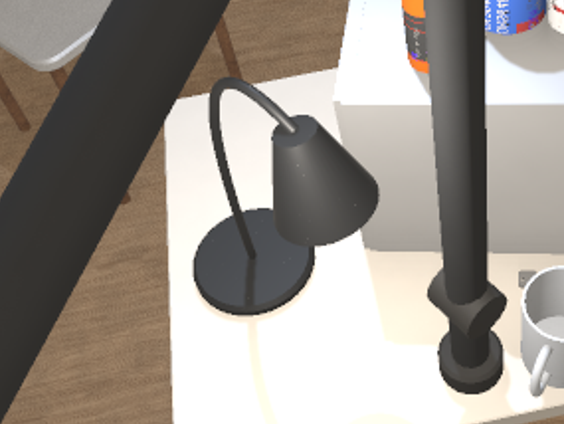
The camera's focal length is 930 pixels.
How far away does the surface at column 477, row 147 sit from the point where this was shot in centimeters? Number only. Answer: 68.4
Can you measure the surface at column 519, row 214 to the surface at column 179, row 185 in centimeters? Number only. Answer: 44.7
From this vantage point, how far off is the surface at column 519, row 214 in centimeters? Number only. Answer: 100.1
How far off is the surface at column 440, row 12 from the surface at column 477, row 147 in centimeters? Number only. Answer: 13.9
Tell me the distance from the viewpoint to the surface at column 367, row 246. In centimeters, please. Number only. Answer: 110.3
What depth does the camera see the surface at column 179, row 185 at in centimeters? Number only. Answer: 121.9
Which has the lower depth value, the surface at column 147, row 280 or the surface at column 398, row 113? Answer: surface at column 398, row 113
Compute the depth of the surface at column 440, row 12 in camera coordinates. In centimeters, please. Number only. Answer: 57.9
